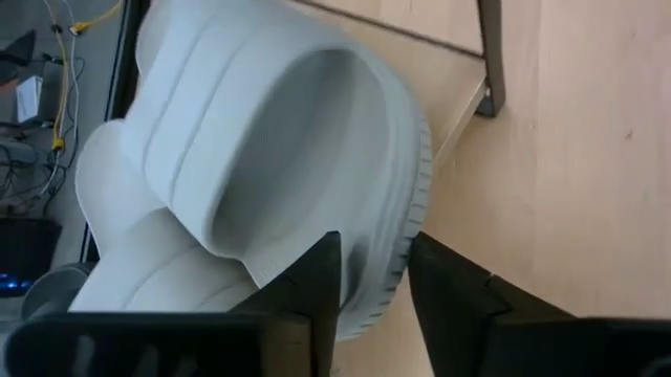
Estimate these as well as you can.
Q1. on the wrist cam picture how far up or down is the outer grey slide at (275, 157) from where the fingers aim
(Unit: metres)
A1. 0.022 up

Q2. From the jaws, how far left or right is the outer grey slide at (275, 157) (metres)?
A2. 0.036 left

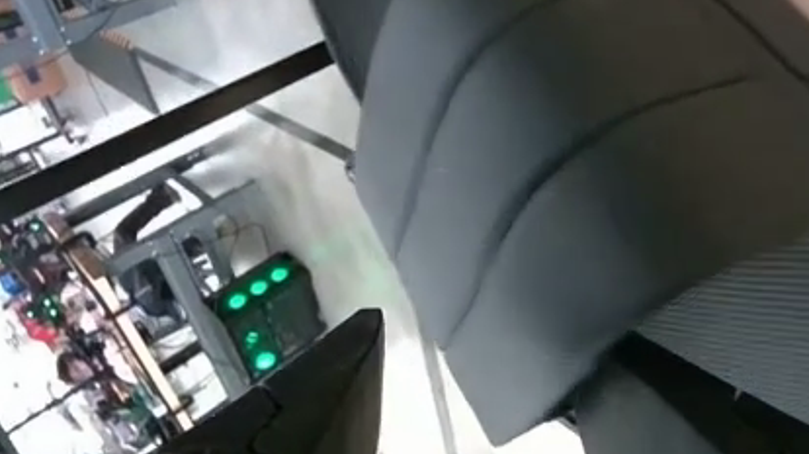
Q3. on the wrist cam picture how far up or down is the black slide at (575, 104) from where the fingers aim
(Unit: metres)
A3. 0.041 up

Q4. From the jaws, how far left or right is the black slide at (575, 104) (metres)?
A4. 0.012 right

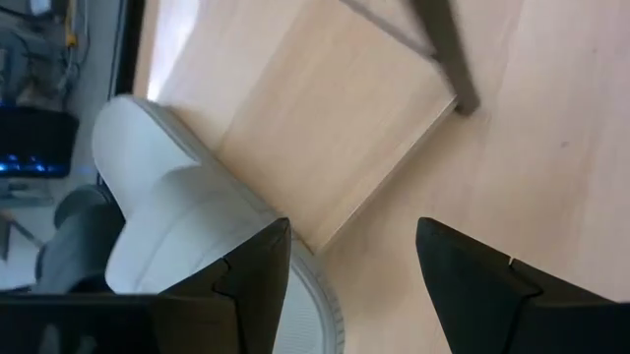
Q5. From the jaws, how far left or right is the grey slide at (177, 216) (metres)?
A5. 0.085 left

